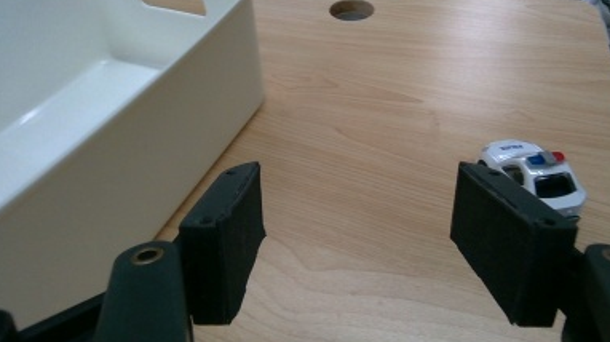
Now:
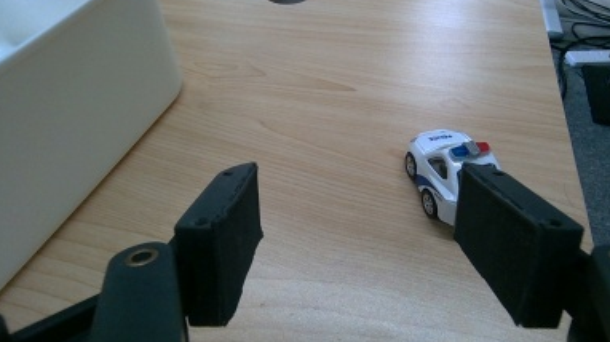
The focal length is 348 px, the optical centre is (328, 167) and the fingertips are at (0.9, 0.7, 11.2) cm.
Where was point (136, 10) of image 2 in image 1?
[242, 32]
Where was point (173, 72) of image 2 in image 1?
[259, 85]
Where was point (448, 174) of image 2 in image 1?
[525, 181]
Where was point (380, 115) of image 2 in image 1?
[448, 126]
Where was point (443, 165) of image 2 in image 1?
[518, 172]
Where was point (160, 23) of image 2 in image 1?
[256, 43]
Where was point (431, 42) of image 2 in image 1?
[492, 57]
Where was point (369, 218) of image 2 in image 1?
[445, 219]
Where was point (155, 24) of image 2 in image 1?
[252, 45]
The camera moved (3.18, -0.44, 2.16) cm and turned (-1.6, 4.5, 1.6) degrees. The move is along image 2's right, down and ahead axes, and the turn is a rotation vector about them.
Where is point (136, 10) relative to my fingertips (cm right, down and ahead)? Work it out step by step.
Match in image 1: (242, 32)
Lens distortion: small
Without the rotation = (242, 32) rotated by (1.6, -4.5, -1.6) degrees = (207, 20)
Parallax in x = 207 - 136 = 71 px
Pixels from centre = 207 - 328 = -121 px
Depth = (focal length · move right - pixels from centre · move ahead) / parallax = (348 · 3.18 - (-121) · 2.16) / 71 = (1106.64 - (-261.36)) / 71 = 1368 / 71 = 19.3 cm
Right of the camera = (x - centre x) · depth / focal length = (136 - 328) · 19.3 / 348 = -10.6 cm
Down from the camera = (y - centre y) · depth / focal length = (10 - 167) · 19.3 / 348 = -8.7 cm
Offset = (right, down, depth) - fingertips = (-10.6, -8.7, 19.3) - (0.9, 0.7, 11.2) = (-11.5, -9.4, 8.1) cm
Would the fingertips close on that exact spot? no
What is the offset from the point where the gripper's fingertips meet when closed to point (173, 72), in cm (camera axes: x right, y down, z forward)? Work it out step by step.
Match in image 1: (259, 85)
Lens distortion: small
Without the rotation = (259, 85) rotated by (1.6, -4.5, -1.6) degrees = (227, 75)
Parallax in x = 227 - 173 = 54 px
Pixels from centre = 227 - 328 = -101 px
Depth = (focal length · move right - pixels from centre · move ahead) / parallax = (348 · 3.18 - (-101) · 2.16) / 54 = (1106.64 - (-218.16)) / 54 = 1324.8 / 54 = 24.5 cm
Right of the camera = (x - centre x) · depth / focal length = (173 - 328) · 24.5 / 348 = -10.9 cm
Down from the camera = (y - centre y) · depth / focal length = (72 - 167) · 24.5 / 348 = -6.7 cm
Offset = (right, down, depth) - fingertips = (-10.9, -6.7, 24.5) - (0.9, 0.7, 11.2) = (-11.8, -7.4, 13.3) cm
Would the fingertips close on that exact spot? no
